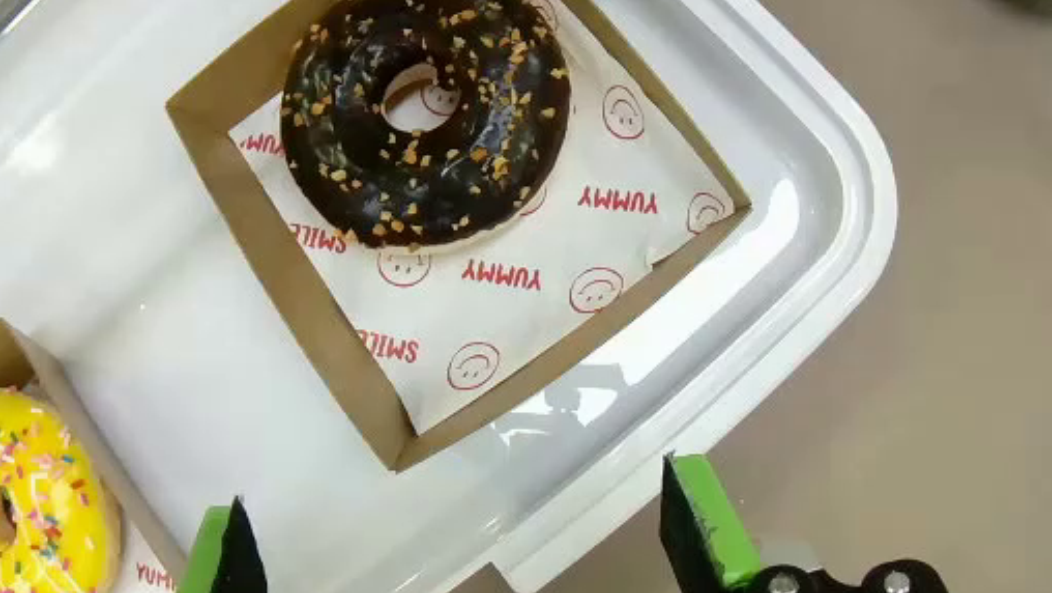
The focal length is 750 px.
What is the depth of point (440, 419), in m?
0.23
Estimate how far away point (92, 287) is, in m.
0.27
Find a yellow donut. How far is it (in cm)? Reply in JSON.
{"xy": [21, 517], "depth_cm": 22.2}
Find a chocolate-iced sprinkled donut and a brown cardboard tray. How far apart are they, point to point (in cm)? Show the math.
Chocolate-iced sprinkled donut: at (390, 185), depth ≈ 21.9 cm
Brown cardboard tray: at (247, 75), depth ≈ 24.7 cm
Difference in the image plane ≈ 6.5 cm
Depth difference = 24.7 − 21.9 = 2.8 cm
Distance = √(difference in the image plane² + depth difference²) = √(6.5² + 2.8²) = 7.1 cm
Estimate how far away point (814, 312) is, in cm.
20.3
